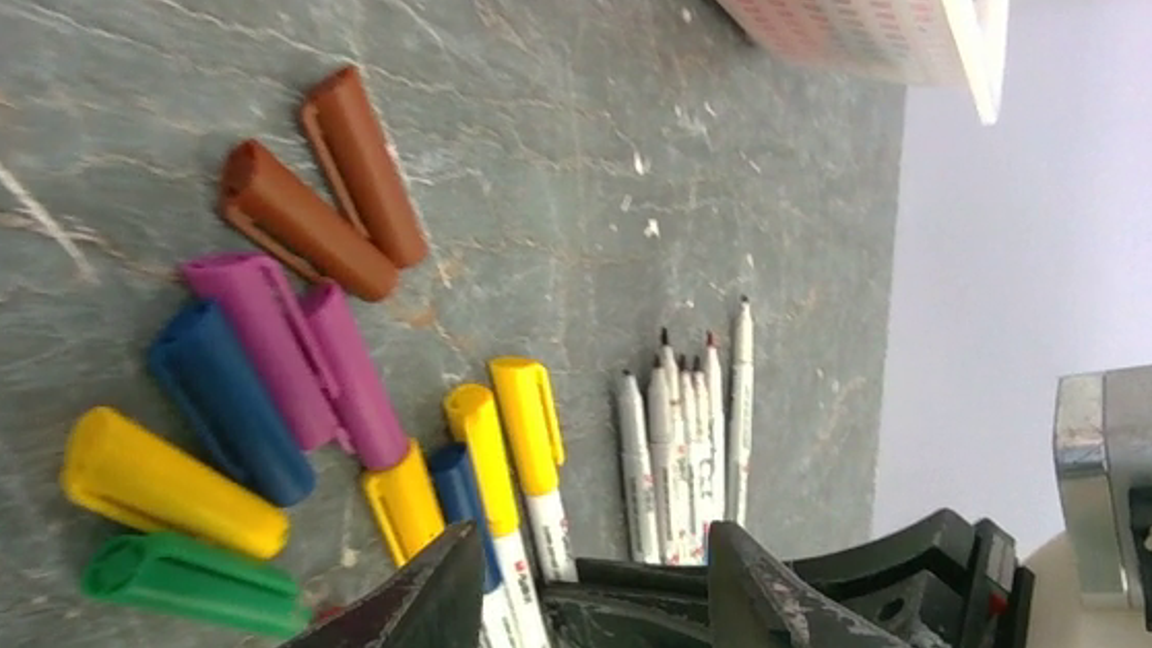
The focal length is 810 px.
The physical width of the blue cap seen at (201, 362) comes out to 1.4 centimetres.
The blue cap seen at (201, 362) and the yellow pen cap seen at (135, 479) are 2.3 centimetres apart.
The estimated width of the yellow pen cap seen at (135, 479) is 1.3 centimetres.
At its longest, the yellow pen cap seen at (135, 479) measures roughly 4.0 centimetres.
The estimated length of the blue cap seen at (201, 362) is 3.9 centimetres.
